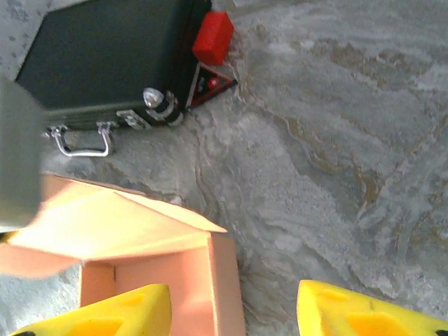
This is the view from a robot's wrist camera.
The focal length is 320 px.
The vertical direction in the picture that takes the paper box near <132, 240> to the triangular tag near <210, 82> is up.
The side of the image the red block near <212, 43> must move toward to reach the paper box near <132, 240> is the left.
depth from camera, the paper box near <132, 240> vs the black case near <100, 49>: closer
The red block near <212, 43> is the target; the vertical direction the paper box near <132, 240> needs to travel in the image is up.
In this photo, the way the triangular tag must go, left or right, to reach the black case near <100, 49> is left.
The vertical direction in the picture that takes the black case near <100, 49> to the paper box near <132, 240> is down.
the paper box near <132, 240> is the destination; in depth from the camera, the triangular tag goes closer
